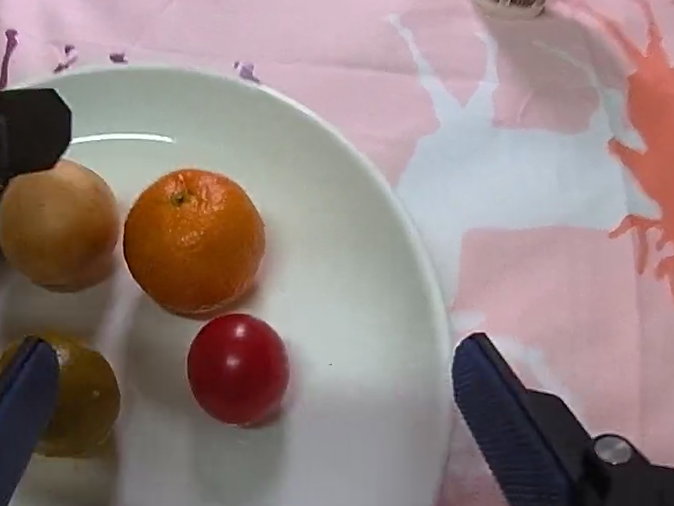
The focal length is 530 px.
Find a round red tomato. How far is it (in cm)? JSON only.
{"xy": [239, 367], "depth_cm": 14.1}
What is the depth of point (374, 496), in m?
0.124
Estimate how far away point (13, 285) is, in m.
0.195
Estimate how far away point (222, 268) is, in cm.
16.0
